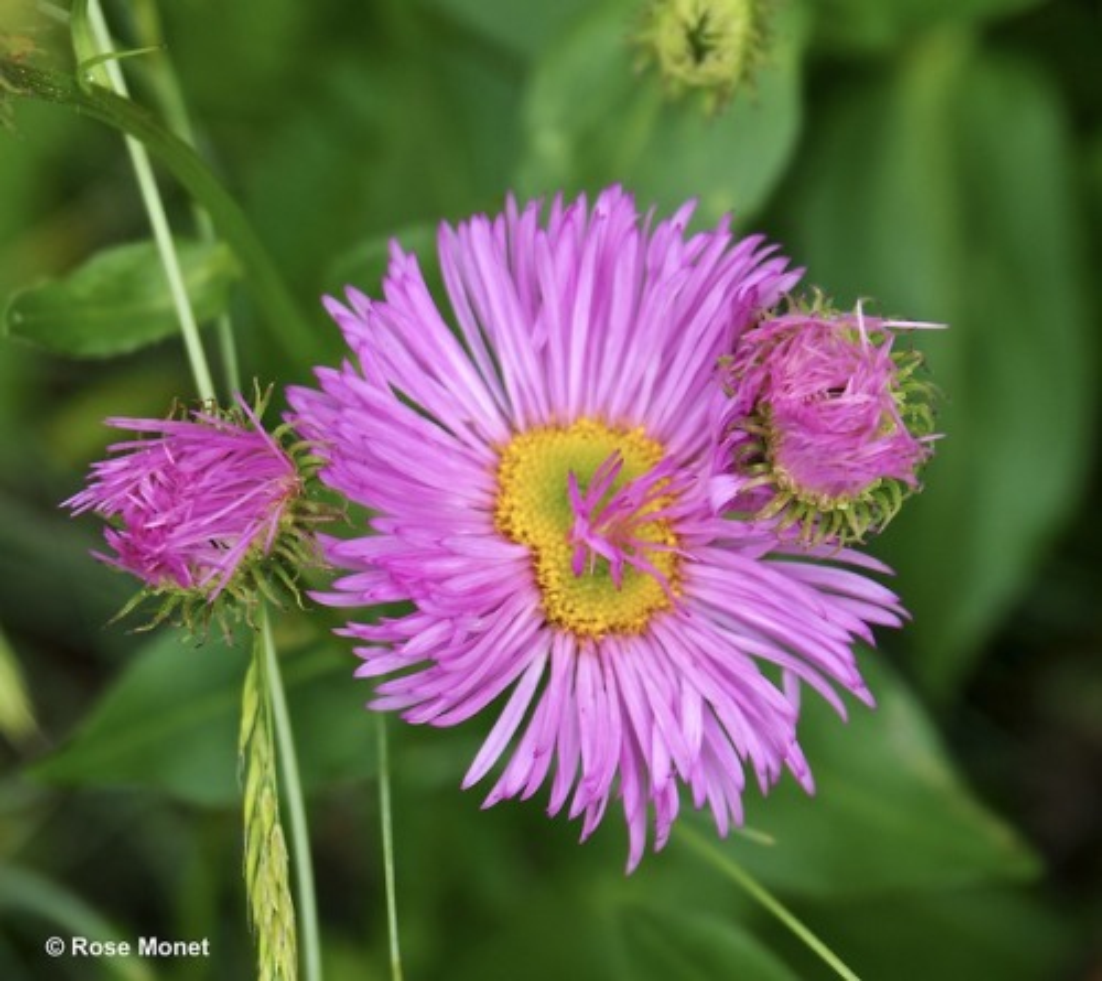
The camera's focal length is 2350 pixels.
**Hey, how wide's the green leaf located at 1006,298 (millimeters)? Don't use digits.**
twenty-four millimetres

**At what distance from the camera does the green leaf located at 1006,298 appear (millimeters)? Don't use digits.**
two hundred twenty-three millimetres

